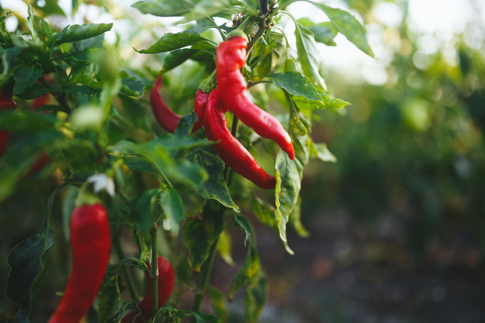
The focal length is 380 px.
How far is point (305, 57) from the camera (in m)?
0.363
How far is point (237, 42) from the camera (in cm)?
29.7
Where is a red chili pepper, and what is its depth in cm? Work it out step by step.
Location: (242, 97)
Opposite edges: (218, 45), (290, 159)
Apparent size = √((290 - 218)² + (159 - 45)²) = 135 px
True size ≈ 10.8 cm
Distance from the camera = focal length × true size / apparent size = 380 × 10.8 / 135 = 30.4 cm
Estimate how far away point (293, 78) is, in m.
0.343
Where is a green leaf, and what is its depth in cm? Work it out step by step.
Location: (291, 170)
Opposite edges: (288, 250), (294, 103)
Apparent size = √((294 - 288)² + (250 - 103)²) = 147 px
True size ≈ 14.1 cm
Distance from the camera = focal length × true size / apparent size = 380 × 14.1 / 147 = 36.4 cm
